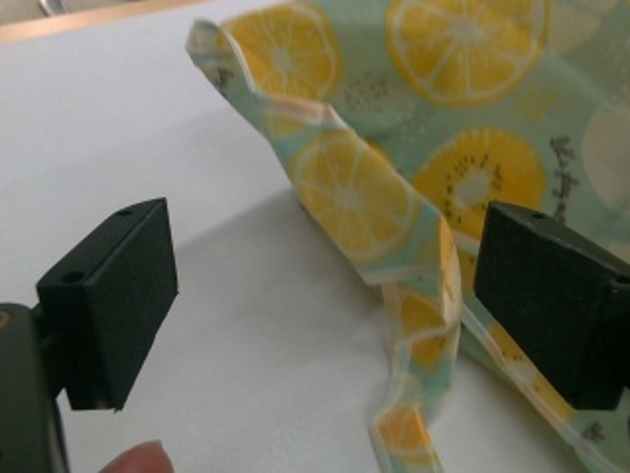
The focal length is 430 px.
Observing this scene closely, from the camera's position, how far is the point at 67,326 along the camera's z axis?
0.07 m

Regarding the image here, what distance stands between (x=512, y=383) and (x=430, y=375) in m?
0.04

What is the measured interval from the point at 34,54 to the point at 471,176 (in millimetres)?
320

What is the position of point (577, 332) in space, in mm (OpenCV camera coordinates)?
(48, 18, 80)

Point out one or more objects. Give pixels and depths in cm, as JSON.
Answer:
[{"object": "cloth", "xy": [430, 178], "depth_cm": 17.2}]

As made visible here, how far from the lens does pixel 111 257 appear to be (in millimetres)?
76

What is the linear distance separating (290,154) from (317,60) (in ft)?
0.13

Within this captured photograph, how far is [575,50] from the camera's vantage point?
0.476 feet

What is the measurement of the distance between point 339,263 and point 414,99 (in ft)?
0.33

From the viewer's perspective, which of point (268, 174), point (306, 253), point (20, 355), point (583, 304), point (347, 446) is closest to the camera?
point (20, 355)

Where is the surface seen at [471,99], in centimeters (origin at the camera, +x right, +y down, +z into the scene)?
(5.8, -5.1, 16.0)

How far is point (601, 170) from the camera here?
151 millimetres

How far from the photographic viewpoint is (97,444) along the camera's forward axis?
0.537 feet

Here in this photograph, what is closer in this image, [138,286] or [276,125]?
[138,286]

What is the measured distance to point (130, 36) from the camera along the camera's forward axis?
33.8cm

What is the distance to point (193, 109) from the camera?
29.5 cm

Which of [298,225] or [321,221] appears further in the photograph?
[298,225]

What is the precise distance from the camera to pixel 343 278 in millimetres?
231
